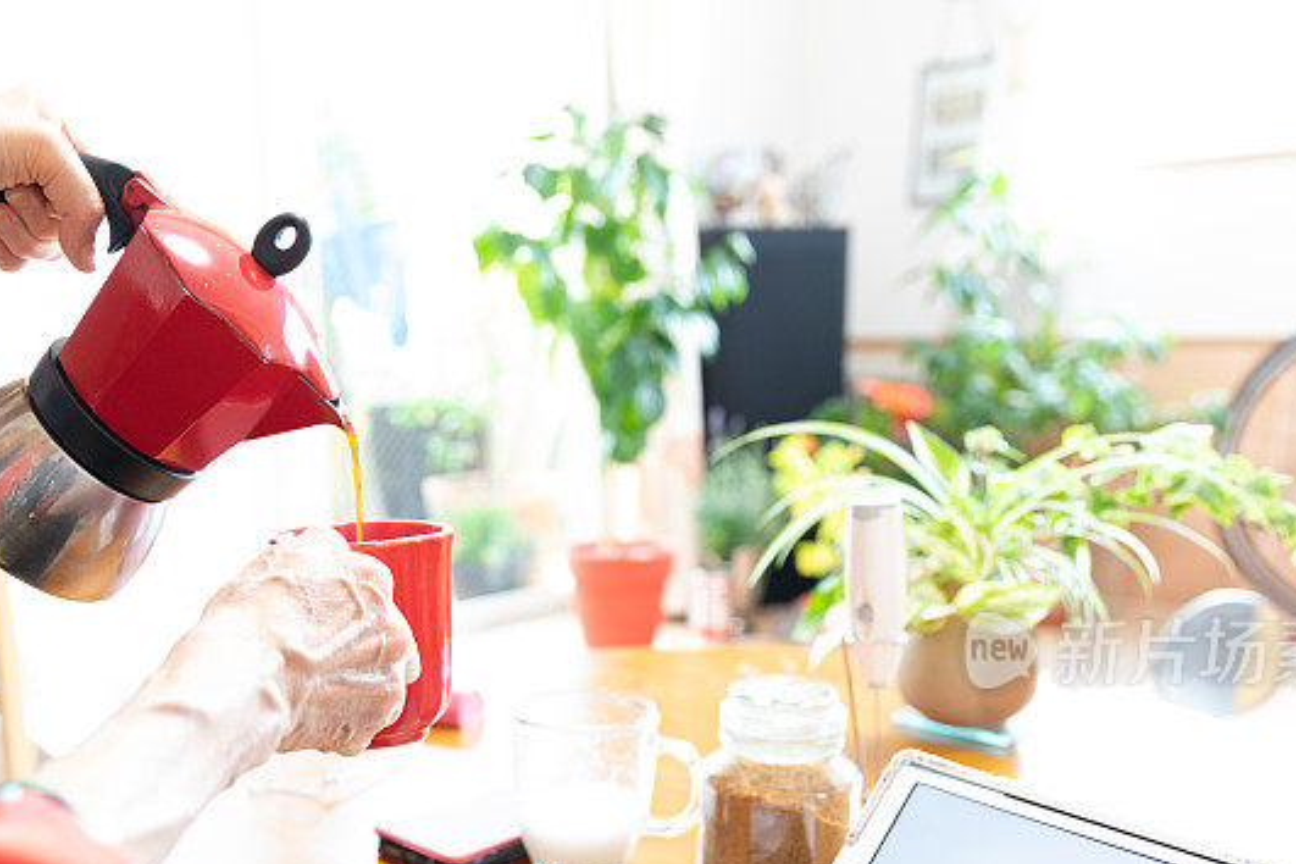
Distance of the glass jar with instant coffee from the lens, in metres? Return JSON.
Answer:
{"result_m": 0.761}
